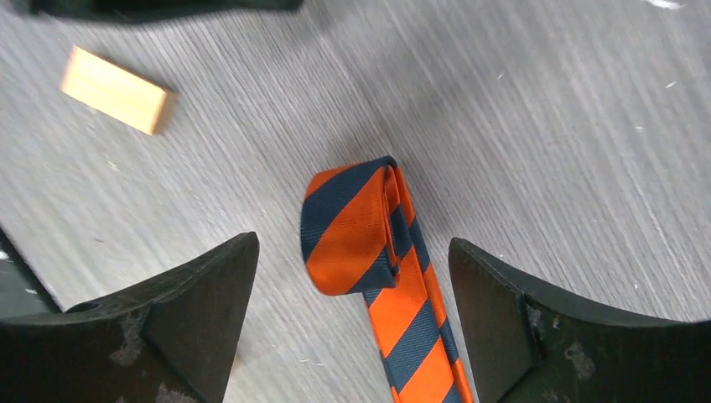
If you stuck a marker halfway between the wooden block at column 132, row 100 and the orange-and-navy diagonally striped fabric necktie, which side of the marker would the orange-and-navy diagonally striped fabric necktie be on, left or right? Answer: right
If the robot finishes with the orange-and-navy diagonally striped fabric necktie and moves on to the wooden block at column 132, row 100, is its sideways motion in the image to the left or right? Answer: left
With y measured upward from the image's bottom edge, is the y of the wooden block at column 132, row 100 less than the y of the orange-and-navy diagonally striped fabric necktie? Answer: no
